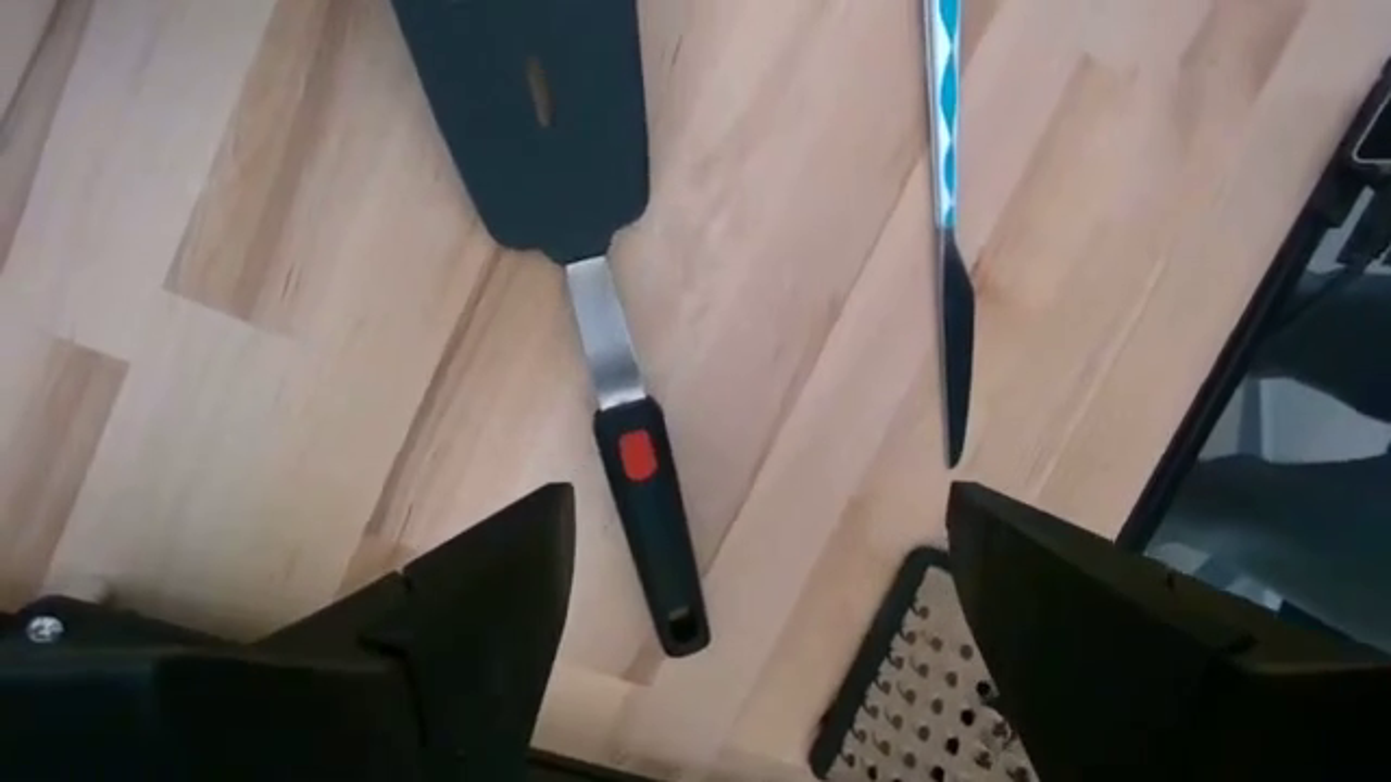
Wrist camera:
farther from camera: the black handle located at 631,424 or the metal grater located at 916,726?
The metal grater.
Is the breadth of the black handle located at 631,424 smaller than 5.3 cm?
Yes.
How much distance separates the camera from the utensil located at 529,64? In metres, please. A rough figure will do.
0.23 m.
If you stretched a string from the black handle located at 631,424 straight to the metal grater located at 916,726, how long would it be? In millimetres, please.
180 mm.
